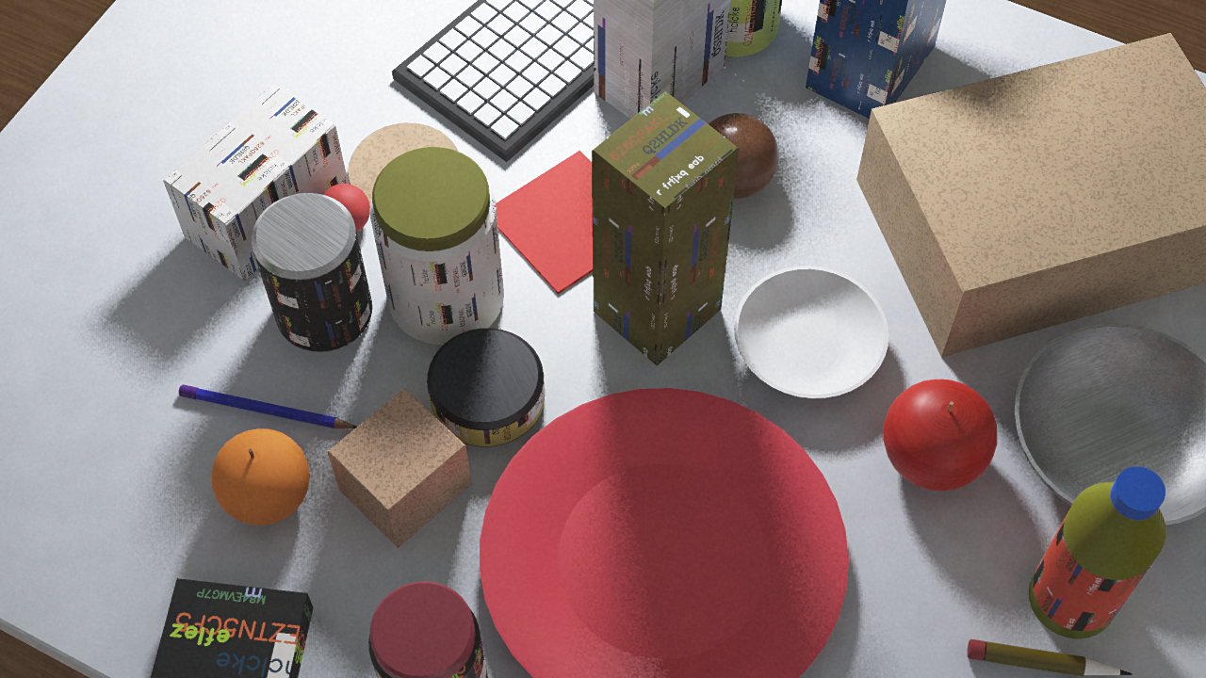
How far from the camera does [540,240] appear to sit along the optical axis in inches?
52.33

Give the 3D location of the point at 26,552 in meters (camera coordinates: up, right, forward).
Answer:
(-0.151, -0.407, 1.200)

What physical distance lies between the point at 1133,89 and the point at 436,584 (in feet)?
2.14

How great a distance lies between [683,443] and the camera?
1233mm

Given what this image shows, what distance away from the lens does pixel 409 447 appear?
1171 mm

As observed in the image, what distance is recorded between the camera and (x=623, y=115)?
139.7 cm

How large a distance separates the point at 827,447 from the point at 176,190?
0.52 m

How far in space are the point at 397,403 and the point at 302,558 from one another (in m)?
0.13

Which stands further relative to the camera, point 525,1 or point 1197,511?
point 525,1

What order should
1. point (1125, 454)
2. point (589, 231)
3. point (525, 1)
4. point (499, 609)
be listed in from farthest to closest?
1. point (525, 1)
2. point (589, 231)
3. point (1125, 454)
4. point (499, 609)

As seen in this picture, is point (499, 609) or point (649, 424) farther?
point (649, 424)

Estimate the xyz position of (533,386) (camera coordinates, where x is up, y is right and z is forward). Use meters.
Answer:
(-0.034, -0.050, 1.227)

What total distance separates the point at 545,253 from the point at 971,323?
1.079 ft

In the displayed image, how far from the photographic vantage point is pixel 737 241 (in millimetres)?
1333

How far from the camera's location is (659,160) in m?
1.12

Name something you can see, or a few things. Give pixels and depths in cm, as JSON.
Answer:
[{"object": "box", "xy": [1044, 191], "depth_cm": 124.4}]

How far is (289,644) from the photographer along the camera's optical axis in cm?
113.5

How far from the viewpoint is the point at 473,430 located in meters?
1.22
